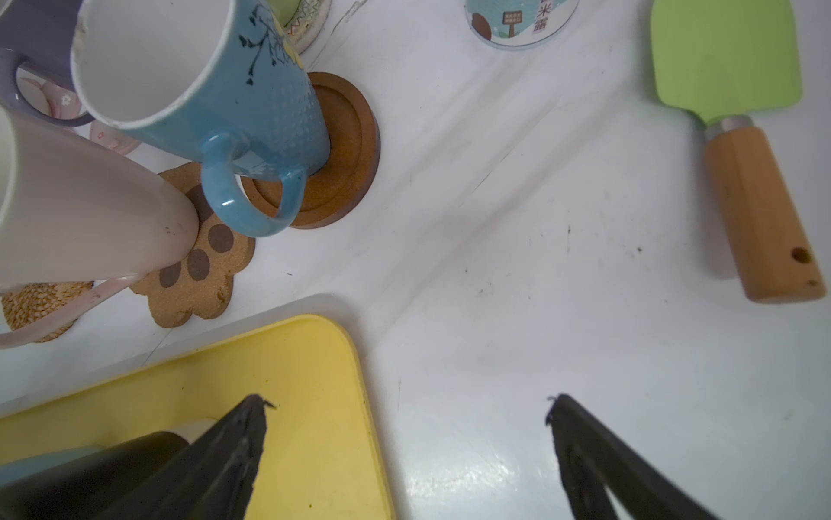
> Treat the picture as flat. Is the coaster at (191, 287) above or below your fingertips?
In the picture, the coaster at (191, 287) is above the fingertips.
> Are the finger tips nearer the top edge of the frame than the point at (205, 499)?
Yes.
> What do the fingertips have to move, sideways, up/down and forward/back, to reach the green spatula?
Looks like 18.5 centimetres right, 10.3 centimetres up and 12.8 centimetres forward.
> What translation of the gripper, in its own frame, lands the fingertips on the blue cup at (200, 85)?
Move 7.2 centimetres left, 8.9 centimetres up and 5.7 centimetres forward.
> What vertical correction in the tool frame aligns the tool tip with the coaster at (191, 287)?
For the arm to point straight at the coaster at (191, 287), its up/down shift in the tool frame is 3.9 centimetres down.
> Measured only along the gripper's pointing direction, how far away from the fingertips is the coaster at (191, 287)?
About 12.4 centimetres along the axis.
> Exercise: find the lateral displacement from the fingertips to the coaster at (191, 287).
From here, 15.9 centimetres left.
